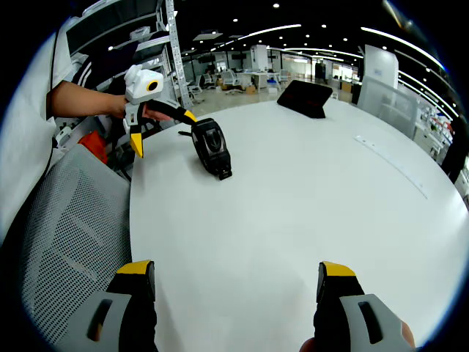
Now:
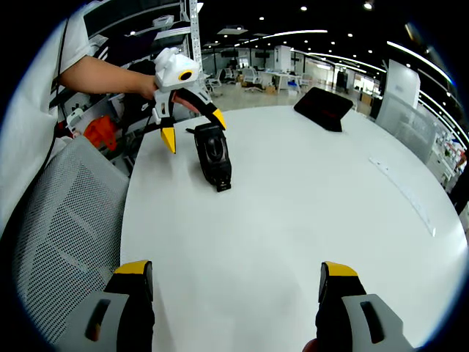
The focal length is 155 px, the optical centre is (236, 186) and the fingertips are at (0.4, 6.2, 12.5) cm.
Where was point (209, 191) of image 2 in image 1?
[211, 181]
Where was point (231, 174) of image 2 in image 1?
[230, 163]
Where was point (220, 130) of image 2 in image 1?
[216, 124]
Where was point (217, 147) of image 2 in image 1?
[215, 137]
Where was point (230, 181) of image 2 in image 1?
[231, 169]
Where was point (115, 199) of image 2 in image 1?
[118, 203]
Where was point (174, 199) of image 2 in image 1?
[178, 192]
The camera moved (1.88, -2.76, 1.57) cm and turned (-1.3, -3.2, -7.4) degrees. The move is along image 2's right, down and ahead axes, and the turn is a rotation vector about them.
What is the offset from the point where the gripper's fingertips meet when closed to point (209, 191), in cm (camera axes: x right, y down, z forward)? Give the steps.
In image 1: (211, 181)
Lens distortion: small
With the camera's turn undone = (211, 181) rotated by (1.3, 3.2, 7.4) degrees = (221, 175)
Disparity in y = 175 − 191 = -16 px
Pixels from centre = 175 − 186 = -11 px
Depth = (focal length × move down − pixels from centre × move ahead) ÷ disparity = (155 × (-2.76) − (-11) × 1.57) ÷ (-16) = (-427.8 − (-17.27)) ÷ (-16) = -410.53 ÷ (-16) = 25.7 cm
Right of the camera = (x − centre x) × depth ÷ focal length = (209 − 236) × 25.7 ÷ 155 = -4.5 cm
Down from the camera = (y − centre y) × depth ÷ focal length = (191 − 186) × 25.7 ÷ 155 = 0.8 cm
From the fingertips = (right, down, depth) − fingertips = (-4.5, 0.8, 25.7) − (0.4, 6.2, 12.5) = (-4.9, -5.4, 13.2) cm
If I closed now, would that point be between the fingertips? no
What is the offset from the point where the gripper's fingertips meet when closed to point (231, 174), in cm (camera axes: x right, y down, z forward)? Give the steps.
In image 1: (230, 163)
Lens distortion: small
With the camera's turn undone = (230, 163) rotated by (1.3, 3.2, 7.4) degrees = (242, 159)
Disparity in y = 159 − 174 = -15 px
Pixels from centre = 159 − 186 = -27 px
Depth = (focal length × move down − pixels from centre × move ahead) ÷ disparity = (155 × (-2.76) − (-27) × 1.57) ÷ (-15) = (-427.8 − (-42.39)) ÷ (-15) = -385.41 ÷ (-15) = 25.7 cm
Right of the camera = (x − centre x) × depth ÷ focal length = (231 − 236) × 25.7 ÷ 155 = -0.8 cm
Down from the camera = (y − centre y) × depth ÷ focal length = (174 − 186) × 25.7 ÷ 155 = -2.0 cm
From the fingertips = (right, down, depth) − fingertips = (-0.8, -2.0, 25.7) − (0.4, 6.2, 12.5) = (-1.2, -8.2, 13.2) cm
If I closed now, would that point be between the fingertips? no
